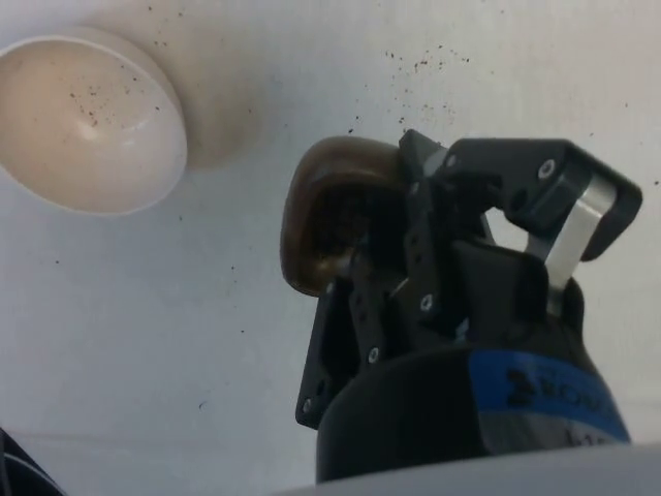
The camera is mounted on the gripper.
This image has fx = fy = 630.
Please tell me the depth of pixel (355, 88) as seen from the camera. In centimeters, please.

40.7 centimeters

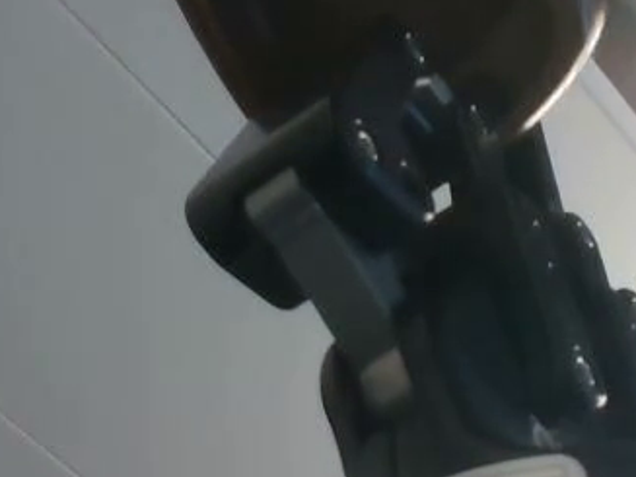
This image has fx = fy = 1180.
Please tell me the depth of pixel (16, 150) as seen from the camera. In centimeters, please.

136.6 centimeters

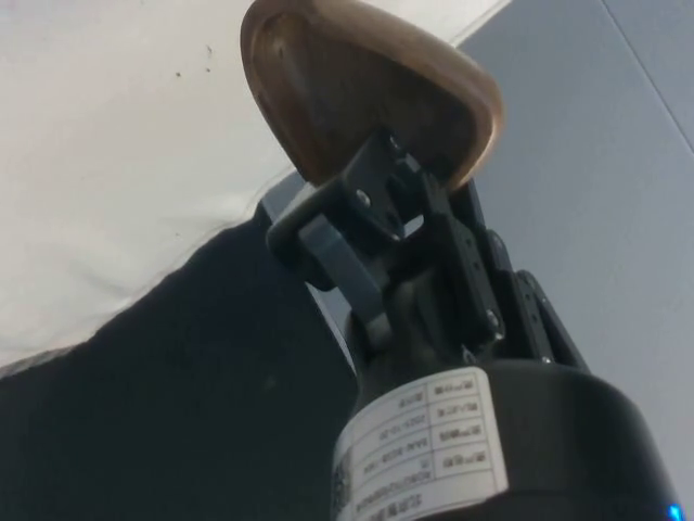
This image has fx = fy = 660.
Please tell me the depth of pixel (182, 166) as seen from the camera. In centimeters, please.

51.8 centimeters

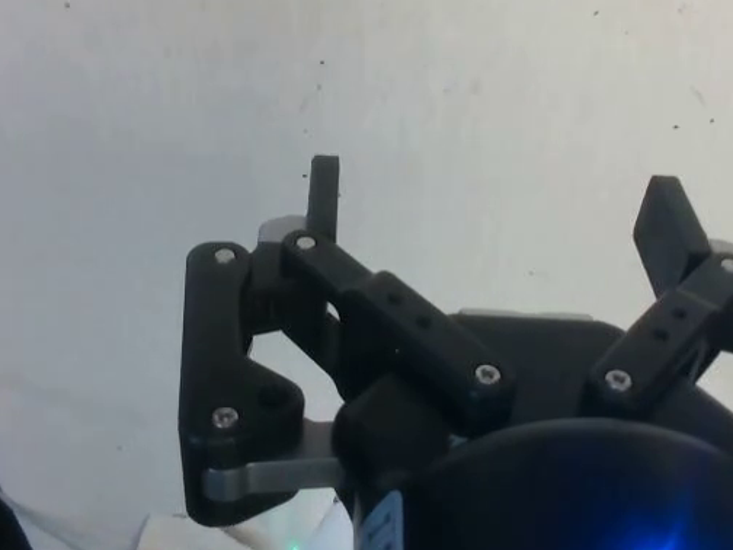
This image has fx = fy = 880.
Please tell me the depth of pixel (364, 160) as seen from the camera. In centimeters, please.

55.6 centimeters

